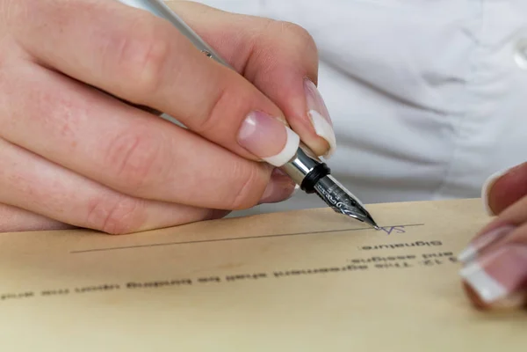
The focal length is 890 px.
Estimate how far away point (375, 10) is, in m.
0.240
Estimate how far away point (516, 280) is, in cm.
14.7
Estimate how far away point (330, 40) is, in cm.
24.3
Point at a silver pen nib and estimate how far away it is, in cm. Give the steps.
Pixel: (342, 200)
Edges: (318, 181), (379, 228)
Size in pixels = √((379 - 318)² + (228 - 181)²) = 77 px
True size ≈ 1.7 cm
Distance from the camera = focal length × true size / size in pixels = 890 × 1.7 / 77 = 19.6 cm
